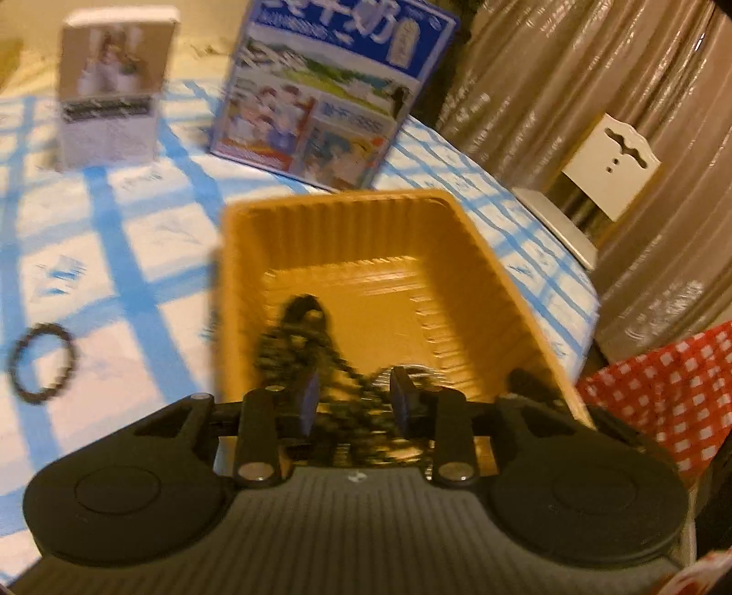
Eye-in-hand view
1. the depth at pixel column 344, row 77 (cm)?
33.4
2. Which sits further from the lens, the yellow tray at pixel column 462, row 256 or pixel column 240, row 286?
yellow tray at pixel column 462, row 256
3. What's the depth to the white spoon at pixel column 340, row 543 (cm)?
No white spoon in this image
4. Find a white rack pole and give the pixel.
Not in this picture
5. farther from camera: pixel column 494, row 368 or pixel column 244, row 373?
pixel column 494, row 368
